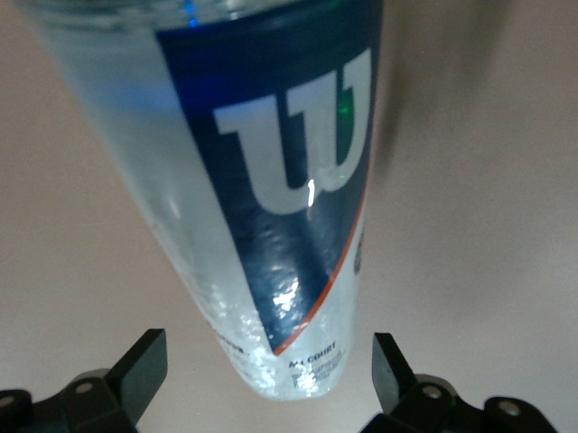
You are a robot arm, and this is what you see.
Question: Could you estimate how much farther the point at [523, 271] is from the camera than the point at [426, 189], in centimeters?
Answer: 6.0 cm

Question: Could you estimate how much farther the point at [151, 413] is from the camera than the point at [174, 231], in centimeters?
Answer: 36.6 cm

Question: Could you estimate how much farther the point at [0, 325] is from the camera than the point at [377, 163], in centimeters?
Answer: 10.0 cm

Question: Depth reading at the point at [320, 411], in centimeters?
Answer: 48.2 cm

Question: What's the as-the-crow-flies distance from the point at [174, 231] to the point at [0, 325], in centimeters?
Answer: 26.8 cm

